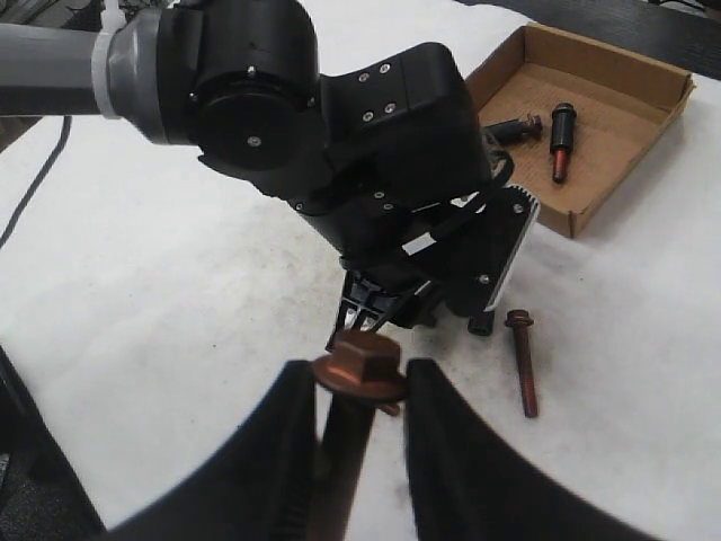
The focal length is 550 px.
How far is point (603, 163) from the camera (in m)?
0.457
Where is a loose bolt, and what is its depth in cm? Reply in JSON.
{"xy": [522, 362], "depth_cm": 39.3}
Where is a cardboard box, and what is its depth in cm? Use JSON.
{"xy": [630, 135], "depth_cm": 46.2}
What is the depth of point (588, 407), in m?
0.374
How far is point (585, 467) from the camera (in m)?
0.358
